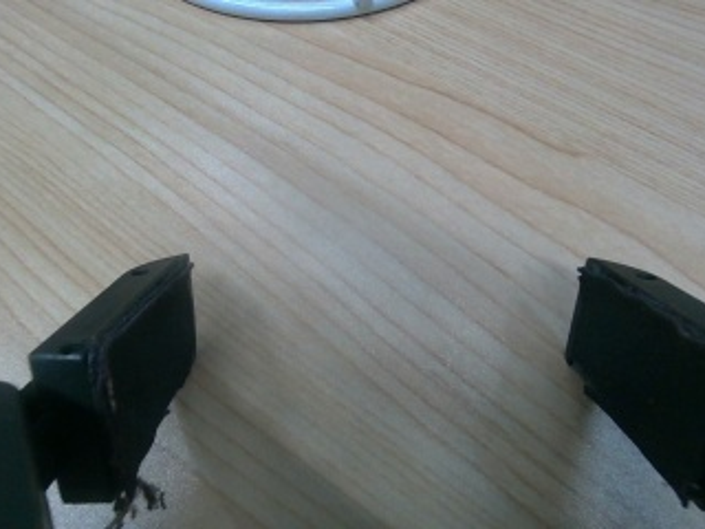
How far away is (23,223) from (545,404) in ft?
0.425

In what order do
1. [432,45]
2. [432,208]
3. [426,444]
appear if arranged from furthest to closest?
[432,45], [432,208], [426,444]

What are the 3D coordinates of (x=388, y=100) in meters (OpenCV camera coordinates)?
(0.010, -0.048, 0.139)

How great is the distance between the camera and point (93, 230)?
0.116 metres

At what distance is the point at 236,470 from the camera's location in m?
0.094

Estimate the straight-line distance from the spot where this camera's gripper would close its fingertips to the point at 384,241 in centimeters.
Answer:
1.3

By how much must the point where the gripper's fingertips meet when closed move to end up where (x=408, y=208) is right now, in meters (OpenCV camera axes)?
(0.010, -0.021, 0.010)

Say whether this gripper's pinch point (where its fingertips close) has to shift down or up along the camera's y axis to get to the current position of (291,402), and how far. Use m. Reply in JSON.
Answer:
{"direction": "down", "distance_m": 0.022}

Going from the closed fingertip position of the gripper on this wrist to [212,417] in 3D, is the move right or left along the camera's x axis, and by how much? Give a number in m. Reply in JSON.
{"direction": "left", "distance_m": 0.033}

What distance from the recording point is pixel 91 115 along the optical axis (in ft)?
0.435

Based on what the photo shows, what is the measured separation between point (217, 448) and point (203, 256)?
0.044m

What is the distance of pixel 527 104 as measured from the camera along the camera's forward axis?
5.54 inches

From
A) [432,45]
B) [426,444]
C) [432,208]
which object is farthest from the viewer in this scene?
[432,45]

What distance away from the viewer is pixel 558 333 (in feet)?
0.357

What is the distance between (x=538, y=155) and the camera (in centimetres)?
13.2

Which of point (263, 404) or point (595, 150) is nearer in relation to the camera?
point (263, 404)

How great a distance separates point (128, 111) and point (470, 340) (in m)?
0.112

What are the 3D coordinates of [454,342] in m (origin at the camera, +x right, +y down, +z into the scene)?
(0.023, 0.017, 0.107)

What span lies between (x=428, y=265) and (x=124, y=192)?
7.9 cm

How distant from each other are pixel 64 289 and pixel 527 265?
0.358 ft

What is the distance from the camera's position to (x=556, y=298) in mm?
113

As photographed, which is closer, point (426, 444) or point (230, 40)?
point (426, 444)

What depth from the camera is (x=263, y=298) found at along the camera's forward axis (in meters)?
0.110

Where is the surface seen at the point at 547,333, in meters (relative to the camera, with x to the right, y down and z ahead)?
(0.044, 0.016, 0.109)

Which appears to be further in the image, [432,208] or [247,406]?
[432,208]

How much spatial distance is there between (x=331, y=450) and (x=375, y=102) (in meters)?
0.095

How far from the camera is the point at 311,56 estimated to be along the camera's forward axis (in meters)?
0.147
